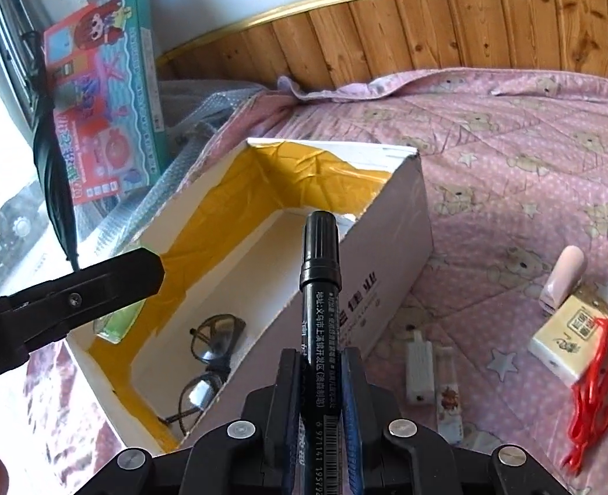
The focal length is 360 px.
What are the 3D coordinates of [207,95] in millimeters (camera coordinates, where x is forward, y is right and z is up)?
(728, -214, 338)

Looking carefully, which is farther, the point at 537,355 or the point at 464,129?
the point at 464,129

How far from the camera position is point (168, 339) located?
0.396 metres

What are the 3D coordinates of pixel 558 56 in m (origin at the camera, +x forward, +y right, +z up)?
(0.419, 0.413, 0.322)

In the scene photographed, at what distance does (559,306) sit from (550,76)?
435 mm

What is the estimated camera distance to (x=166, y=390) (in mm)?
347

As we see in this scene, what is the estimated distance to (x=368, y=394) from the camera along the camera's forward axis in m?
0.091

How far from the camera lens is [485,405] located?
230mm

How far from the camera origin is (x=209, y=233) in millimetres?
417

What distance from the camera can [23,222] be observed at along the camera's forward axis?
3.380 m

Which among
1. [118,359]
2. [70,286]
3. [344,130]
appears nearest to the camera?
[70,286]

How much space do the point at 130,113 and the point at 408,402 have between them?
75.0 centimetres

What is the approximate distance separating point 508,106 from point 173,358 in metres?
0.609

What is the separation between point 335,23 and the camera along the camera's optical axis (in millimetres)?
595

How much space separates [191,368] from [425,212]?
28.7 centimetres

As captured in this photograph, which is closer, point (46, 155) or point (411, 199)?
point (411, 199)

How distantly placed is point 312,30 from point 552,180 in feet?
1.747

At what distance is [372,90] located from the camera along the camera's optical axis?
634 millimetres

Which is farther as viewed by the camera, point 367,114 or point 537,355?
point 367,114

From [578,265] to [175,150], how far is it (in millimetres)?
762

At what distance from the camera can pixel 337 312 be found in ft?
0.420

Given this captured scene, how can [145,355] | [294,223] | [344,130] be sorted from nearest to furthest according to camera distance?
[145,355]
[294,223]
[344,130]

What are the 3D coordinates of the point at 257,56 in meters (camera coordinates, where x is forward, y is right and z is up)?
(0.737, -0.107, 0.438)
